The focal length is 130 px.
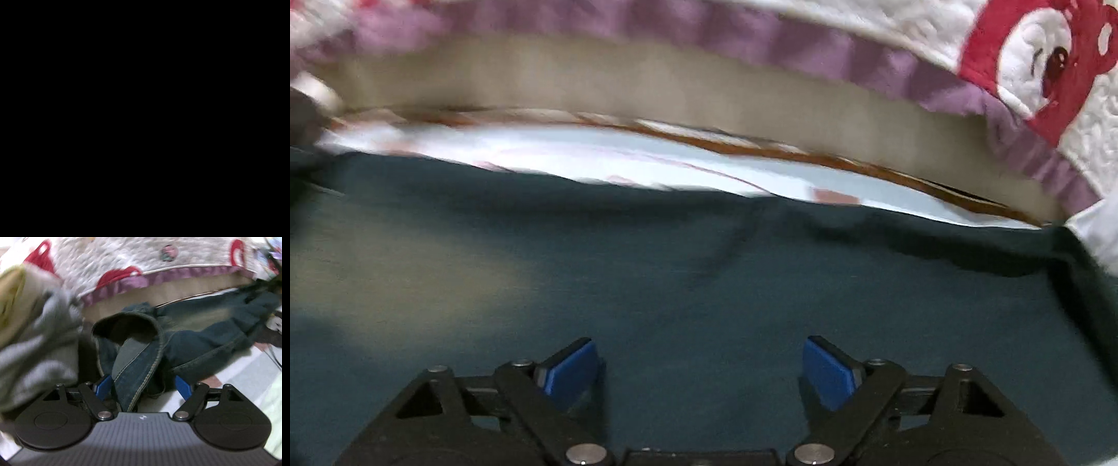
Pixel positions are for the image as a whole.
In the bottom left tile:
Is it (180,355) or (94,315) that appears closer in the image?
(180,355)

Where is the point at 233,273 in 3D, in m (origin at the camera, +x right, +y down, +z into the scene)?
(0.479, -0.381, 0.482)

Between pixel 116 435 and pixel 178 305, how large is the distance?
36.5cm

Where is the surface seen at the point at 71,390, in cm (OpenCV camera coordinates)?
(-5.4, 3.4, 8.7)

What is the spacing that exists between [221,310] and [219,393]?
33.5 cm

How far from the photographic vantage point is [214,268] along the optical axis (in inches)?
17.61

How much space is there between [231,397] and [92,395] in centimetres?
10.0

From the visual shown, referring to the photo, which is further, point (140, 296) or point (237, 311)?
point (140, 296)

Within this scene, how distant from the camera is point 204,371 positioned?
0.192 m

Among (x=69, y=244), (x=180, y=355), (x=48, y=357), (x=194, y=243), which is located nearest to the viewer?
(x=48, y=357)

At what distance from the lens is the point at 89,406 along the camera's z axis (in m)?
0.068

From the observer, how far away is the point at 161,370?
7.11 inches

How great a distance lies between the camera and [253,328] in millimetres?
232

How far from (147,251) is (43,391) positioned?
1.588 feet

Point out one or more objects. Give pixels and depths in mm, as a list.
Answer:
- grey garment [38, 349]: 110 mm
- jeans [203, 342]: 197 mm

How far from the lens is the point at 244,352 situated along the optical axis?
0.206m

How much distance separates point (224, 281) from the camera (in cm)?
49.9

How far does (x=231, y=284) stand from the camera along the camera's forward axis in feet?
1.704
